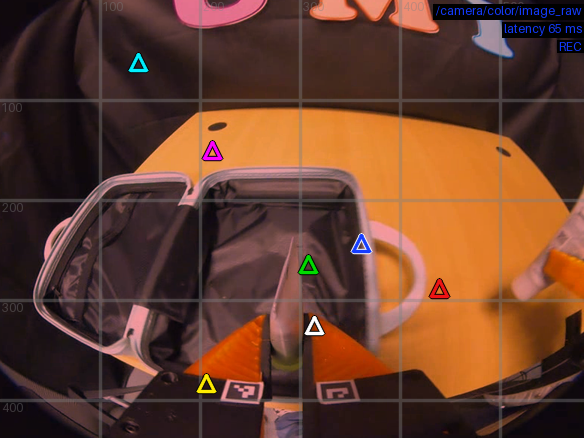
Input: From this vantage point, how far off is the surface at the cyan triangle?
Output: 48.1 centimeters or so.
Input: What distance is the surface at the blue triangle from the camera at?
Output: Roughly 25.0 centimeters.
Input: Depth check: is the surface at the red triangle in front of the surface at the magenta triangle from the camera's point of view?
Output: Yes
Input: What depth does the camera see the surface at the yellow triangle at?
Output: Maybe 6.2 centimeters.
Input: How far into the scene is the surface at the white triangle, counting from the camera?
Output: It's roughly 12.2 centimeters from the lens.
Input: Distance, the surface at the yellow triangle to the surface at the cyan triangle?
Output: Roughly 87.8 centimeters in a straight line.
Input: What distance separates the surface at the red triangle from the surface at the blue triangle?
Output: The distance is about 15.0 centimeters.
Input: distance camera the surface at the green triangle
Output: Depth: 29.9 centimeters.
